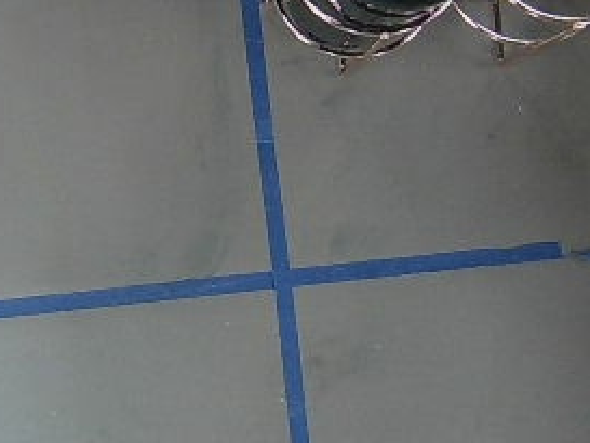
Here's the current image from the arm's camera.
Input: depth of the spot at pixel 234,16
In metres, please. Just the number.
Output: 0.555
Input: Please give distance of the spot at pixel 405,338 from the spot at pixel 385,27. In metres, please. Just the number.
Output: 0.187
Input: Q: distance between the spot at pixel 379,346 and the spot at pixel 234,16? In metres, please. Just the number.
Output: 0.199
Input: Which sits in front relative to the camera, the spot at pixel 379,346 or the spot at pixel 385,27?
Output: spot at pixel 385,27
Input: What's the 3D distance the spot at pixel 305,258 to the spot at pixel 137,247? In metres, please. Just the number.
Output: 0.093
